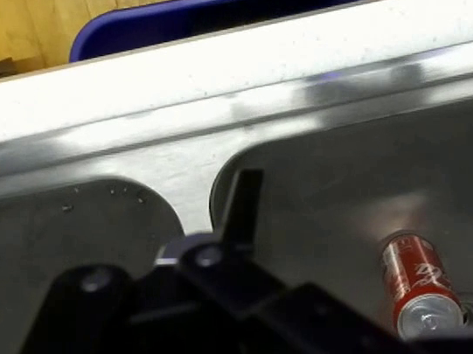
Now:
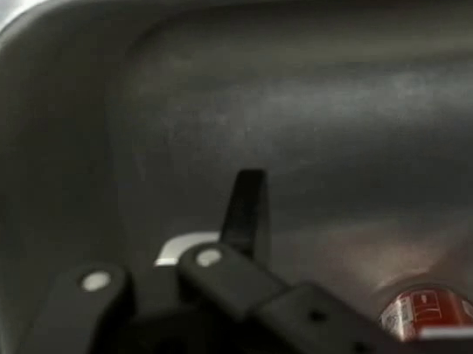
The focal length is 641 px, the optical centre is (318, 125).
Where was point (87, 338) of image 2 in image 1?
on the gripper
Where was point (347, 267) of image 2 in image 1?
[361, 231]
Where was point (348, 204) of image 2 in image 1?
[357, 199]
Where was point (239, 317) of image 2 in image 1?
on the gripper
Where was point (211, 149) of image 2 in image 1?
[284, 182]
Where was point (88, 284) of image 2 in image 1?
on the gripper
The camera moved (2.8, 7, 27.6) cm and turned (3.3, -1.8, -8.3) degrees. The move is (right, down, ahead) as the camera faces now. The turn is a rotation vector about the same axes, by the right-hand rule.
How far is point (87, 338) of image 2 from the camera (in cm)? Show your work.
In image 1: it moves with the camera, so can't triangulate
Depth by eye ~ 9.4 cm
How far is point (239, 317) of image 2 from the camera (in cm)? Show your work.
In image 1: it moves with the camera, so can't triangulate
Depth by eye ~ 9.5 cm
